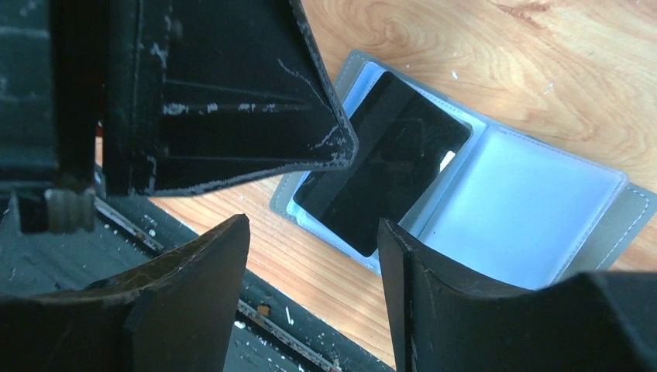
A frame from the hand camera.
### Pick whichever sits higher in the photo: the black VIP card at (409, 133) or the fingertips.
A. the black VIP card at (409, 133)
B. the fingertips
A

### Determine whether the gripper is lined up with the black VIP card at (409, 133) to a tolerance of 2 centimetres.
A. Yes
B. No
B

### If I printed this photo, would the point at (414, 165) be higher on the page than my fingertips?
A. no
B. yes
B

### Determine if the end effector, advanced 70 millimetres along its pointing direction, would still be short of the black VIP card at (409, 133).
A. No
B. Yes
A

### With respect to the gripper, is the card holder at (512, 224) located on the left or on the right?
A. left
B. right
B

